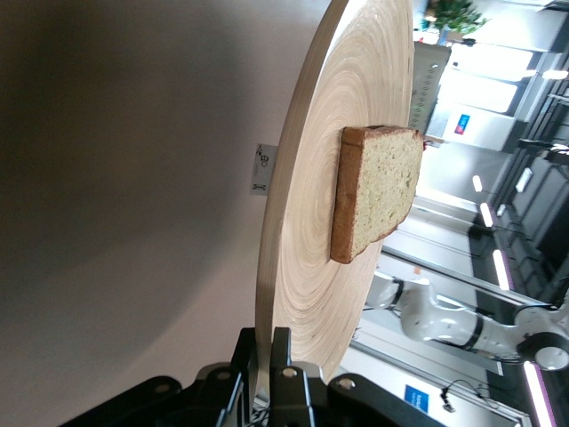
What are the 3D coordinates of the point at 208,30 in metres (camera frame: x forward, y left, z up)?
(0.258, 0.060, 0.141)

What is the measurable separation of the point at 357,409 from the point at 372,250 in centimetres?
24.8

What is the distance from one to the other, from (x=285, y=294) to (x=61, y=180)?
0.465 ft

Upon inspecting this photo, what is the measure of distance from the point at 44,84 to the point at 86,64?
0.026 m

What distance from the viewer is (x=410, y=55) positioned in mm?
280

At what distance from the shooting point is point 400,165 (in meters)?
0.277

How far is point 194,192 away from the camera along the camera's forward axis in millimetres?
312

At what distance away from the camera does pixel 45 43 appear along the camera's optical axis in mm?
156

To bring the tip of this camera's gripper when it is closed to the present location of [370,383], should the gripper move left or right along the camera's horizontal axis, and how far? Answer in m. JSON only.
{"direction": "right", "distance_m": 0.037}

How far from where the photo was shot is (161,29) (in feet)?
0.710

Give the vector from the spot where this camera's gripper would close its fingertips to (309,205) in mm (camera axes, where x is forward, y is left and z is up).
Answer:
(55, -25, 70)

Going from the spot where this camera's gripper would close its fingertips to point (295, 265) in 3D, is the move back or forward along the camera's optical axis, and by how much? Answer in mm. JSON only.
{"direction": "forward", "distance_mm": 58}

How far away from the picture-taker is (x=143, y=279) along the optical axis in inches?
11.19

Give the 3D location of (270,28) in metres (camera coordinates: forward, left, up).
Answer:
(0.343, 0.017, 0.190)

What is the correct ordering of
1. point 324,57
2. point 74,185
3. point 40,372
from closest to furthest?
1. point 324,57
2. point 74,185
3. point 40,372

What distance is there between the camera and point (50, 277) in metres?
0.199

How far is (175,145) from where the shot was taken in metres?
0.266

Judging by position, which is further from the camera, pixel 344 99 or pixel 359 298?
pixel 359 298

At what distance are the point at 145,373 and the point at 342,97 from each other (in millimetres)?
310

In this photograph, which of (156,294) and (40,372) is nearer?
(40,372)

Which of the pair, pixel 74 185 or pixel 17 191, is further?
pixel 74 185

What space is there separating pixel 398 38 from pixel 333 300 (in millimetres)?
209

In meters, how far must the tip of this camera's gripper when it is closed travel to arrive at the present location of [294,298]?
0.065

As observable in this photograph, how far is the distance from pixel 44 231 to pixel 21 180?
3.3 cm

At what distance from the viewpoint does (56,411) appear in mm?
239

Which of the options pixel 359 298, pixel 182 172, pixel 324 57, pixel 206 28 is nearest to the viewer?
pixel 324 57

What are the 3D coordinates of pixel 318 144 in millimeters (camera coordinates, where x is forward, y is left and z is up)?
(210, -19, 44)
